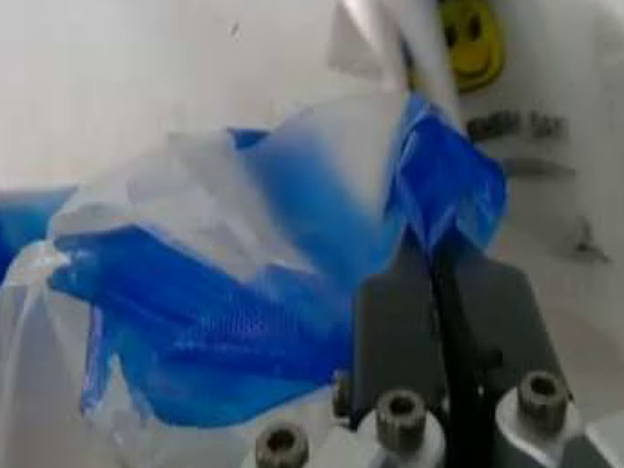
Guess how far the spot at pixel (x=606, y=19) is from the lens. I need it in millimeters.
The depth is 325 mm.
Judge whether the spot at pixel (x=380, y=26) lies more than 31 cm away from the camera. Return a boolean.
True
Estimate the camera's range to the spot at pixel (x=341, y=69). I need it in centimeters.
Roughly 49.8 cm from the viewpoint.
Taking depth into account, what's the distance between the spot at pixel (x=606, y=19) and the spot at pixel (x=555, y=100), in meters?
About 0.056 m, straight-line.
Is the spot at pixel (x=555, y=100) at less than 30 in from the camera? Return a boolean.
True
